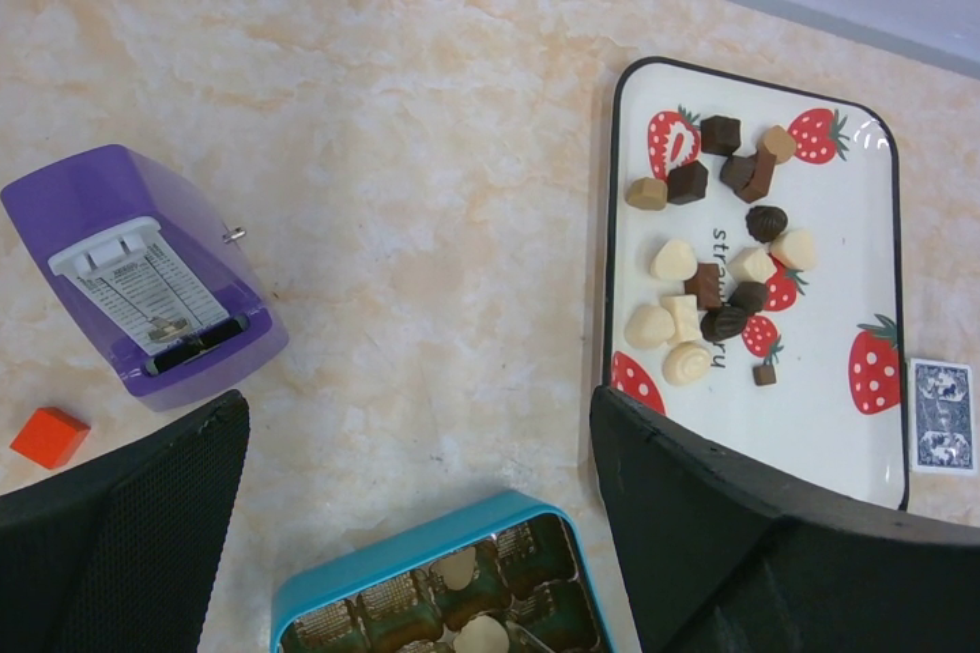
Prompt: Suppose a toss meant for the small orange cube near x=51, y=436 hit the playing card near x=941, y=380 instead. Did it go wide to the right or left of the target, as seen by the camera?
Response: right

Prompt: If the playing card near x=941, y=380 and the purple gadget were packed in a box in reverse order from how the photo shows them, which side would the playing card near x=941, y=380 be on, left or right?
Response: left

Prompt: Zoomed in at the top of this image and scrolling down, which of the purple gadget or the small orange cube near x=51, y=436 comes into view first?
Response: the purple gadget

